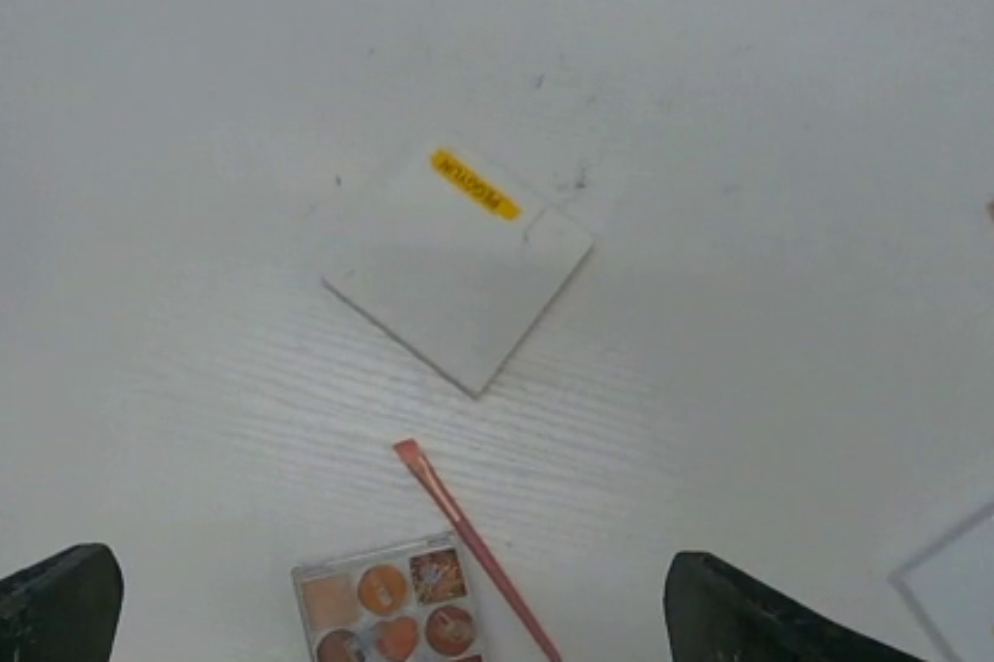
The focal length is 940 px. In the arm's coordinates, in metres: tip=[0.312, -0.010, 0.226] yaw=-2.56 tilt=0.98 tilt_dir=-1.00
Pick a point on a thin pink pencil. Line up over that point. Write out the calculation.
Thin pink pencil: at (480, 551)
Where the gripper would land: (402, 560)
Offset right in the picture: about 0.029 m
Offset up in the picture: about 0.004 m
Picture right, in the arm's axes = (cos(yaw), sin(yaw)) = (cos(-2.56), sin(-2.56)) = (-0.836, -0.549)
Picture up, in the arm's axes = (-sin(yaw), cos(yaw)) = (0.549, -0.836)
Move = offset right * picture right + offset up * picture up = 0.029 * (-0.836, -0.549) + 0.004 * (0.549, -0.836) = (-0.022, -0.019) m
Goal = tip + move = (0.312, -0.010) + (-0.022, -0.019) = (0.290, -0.029) m
Length of the move = sqrt((-0.022)^2 + (-0.019)^2) = 0.029 m
Lined up already (within 0.02 m)? 0.029 >= 0.02, so no
